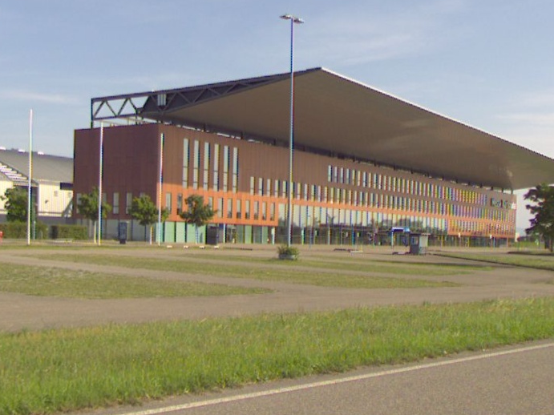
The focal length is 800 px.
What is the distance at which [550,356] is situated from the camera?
1179cm

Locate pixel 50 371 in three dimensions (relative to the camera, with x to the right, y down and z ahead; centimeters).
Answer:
(-256, 179, 871)

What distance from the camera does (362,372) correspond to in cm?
981

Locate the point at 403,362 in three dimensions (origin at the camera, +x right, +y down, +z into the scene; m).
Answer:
(1.65, 1.99, 10.75)

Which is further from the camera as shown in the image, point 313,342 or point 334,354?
point 313,342

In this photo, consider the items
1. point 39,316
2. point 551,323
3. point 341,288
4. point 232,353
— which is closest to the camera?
point 232,353

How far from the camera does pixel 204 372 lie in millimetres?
8677

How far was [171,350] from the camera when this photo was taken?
32.2 feet

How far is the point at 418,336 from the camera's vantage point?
42.4 ft

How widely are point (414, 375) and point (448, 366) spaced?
912 mm

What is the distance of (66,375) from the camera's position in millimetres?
8566

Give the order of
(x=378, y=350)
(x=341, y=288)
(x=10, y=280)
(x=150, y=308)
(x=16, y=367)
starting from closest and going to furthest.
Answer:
(x=16, y=367) < (x=378, y=350) < (x=150, y=308) < (x=10, y=280) < (x=341, y=288)

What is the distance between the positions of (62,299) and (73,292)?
263 cm

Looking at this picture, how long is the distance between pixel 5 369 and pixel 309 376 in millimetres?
3545

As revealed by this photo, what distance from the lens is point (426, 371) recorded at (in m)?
10.1

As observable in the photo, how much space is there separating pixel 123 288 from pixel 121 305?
6.35 meters

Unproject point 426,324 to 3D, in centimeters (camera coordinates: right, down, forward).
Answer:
(271, 209, 1497)

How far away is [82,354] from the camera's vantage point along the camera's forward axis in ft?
32.4

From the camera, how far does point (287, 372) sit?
372 inches

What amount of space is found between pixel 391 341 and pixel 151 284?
2189cm

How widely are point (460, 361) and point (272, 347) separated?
8.69 ft

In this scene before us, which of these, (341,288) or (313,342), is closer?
(313,342)

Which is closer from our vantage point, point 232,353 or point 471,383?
point 471,383
